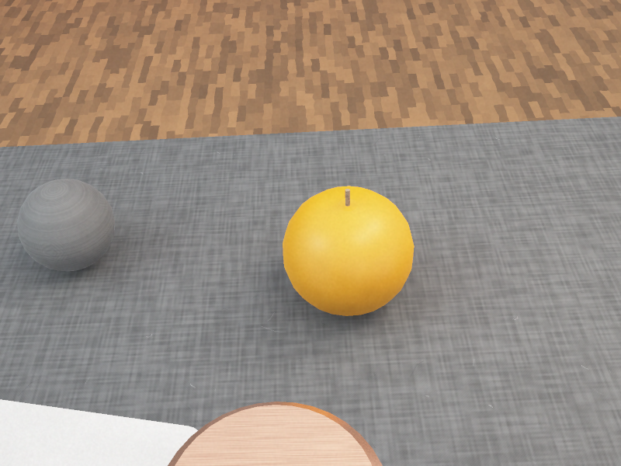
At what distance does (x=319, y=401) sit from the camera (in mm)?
370

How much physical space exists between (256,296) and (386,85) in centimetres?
195.9

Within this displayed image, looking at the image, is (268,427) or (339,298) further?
(339,298)

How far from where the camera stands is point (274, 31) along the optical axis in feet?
8.516

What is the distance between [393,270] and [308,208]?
0.188 ft

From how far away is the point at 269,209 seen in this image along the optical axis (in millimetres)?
483

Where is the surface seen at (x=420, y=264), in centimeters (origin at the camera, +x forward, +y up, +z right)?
(43.9, -1.9, 6.8)

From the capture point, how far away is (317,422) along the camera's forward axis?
0.770 feet

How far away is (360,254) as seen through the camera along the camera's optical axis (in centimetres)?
36.6

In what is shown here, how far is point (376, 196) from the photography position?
39.1cm

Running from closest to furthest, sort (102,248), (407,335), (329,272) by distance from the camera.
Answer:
(329,272)
(407,335)
(102,248)

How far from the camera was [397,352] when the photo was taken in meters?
0.390

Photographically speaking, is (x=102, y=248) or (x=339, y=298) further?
(x=102, y=248)

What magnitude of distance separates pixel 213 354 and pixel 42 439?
0.096 m

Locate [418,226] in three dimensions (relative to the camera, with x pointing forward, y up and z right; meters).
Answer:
(0.465, 0.004, 0.070)

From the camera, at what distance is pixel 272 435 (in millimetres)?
232

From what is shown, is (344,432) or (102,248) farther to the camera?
(102,248)

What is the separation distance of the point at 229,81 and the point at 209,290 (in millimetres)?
2001

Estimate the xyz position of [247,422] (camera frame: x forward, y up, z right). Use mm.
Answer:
(236, -63, -21)

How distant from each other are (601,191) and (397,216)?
0.182 m

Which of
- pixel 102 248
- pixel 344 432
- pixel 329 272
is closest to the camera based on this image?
pixel 344 432

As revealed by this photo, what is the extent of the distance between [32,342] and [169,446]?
11.3 centimetres

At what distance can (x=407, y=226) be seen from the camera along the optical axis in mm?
393
